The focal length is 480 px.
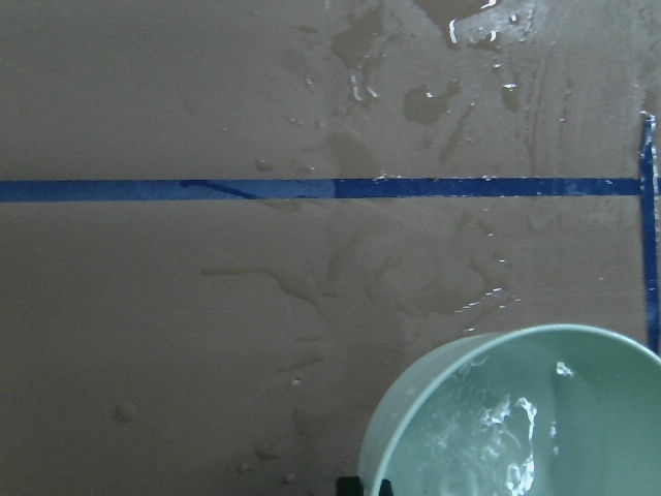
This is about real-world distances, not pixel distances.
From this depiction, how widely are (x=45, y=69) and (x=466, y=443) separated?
25.5 centimetres

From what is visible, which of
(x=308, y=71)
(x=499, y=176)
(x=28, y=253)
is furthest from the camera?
(x=499, y=176)

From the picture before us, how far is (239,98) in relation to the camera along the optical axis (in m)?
0.235

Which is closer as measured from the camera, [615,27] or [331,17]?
[331,17]

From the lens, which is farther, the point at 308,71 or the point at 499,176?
the point at 499,176

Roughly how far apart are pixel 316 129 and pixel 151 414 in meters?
0.159

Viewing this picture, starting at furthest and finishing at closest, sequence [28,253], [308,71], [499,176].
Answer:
1. [499,176]
2. [308,71]
3. [28,253]

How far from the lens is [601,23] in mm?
276

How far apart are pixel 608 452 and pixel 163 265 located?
0.700ft

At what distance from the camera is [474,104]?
26.0 cm

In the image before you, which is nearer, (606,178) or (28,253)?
(28,253)

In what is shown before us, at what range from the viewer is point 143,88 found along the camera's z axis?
227 millimetres

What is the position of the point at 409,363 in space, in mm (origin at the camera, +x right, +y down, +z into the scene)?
(41, 59, 251)

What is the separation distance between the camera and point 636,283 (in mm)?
279

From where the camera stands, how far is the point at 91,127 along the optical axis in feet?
0.730

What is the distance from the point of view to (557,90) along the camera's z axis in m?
0.270

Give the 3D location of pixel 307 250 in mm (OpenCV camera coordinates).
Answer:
(-12, 0, 241)

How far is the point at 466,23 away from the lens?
0.259 m

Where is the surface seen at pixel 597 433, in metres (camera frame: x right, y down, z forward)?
(0.113, 0.078, 0.204)

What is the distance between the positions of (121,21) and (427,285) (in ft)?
0.648

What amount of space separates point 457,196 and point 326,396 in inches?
4.90

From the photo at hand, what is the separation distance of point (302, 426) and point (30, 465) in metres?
0.124

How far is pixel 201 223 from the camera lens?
0.232 meters
